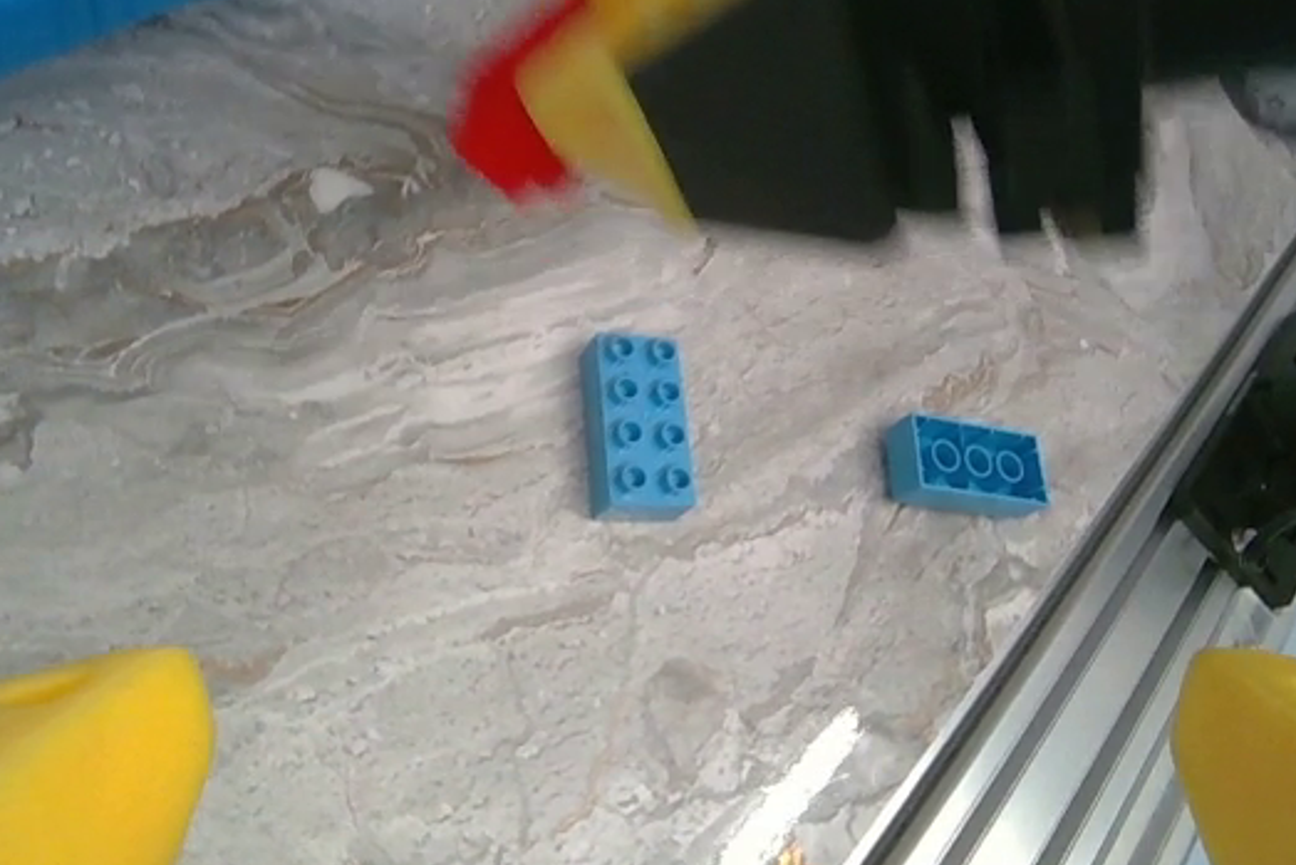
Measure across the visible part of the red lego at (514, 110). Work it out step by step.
Actual span ~ 3.3 cm
Opposite edges: (508, 196), (520, 26)
Span in pixels = sqrt((520 - 508)**2 + (196 - 26)**2) = 170 px
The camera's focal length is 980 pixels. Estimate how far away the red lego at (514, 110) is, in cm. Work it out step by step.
Distance from the camera = focal length * actual span / span in pixels = 980 * 3.3 / 170 = 19.0 cm
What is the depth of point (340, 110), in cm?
36.8
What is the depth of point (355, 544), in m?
0.300
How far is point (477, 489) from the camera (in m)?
0.324
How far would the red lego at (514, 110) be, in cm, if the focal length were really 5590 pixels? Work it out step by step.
Distance from the camera = focal length * actual span / span in pixels = 5590 * 3.3 / 170 = 108.5 cm
